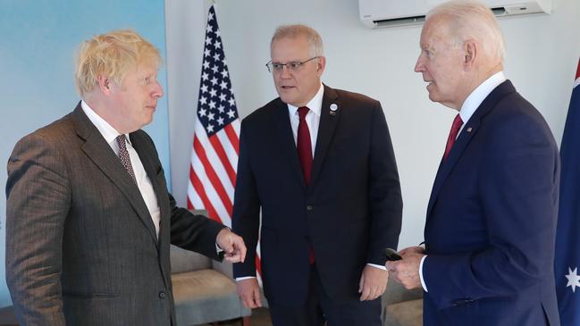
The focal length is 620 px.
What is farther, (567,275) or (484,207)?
(567,275)

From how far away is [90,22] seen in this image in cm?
446

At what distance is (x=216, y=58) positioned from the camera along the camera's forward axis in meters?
4.70

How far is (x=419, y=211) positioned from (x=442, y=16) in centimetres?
265

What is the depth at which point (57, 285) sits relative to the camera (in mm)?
1646

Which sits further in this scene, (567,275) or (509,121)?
(567,275)

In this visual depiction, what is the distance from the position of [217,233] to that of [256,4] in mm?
2999

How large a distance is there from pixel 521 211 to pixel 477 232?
0.55 feet

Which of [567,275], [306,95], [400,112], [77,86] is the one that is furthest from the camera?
[400,112]

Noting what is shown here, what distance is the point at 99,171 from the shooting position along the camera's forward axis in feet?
5.82

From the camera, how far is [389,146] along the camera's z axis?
2.52 m

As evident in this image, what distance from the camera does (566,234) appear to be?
3.18 metres

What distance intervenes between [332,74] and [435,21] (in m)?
2.73

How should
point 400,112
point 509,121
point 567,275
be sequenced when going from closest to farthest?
point 509,121
point 567,275
point 400,112

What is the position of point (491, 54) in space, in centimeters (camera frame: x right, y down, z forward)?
(55, -30, 168)

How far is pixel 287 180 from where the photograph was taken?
246 cm

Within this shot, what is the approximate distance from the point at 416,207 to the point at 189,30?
2.31 meters

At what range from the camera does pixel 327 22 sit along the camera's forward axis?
4480 millimetres

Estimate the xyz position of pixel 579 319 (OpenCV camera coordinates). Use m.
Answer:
(1.48, 0.80, 3.15)

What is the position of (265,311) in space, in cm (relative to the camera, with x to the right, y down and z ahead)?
(-19, 119, 493)

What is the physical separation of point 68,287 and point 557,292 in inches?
99.1

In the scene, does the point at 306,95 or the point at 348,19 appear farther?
the point at 348,19

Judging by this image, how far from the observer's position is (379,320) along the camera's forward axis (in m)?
2.49
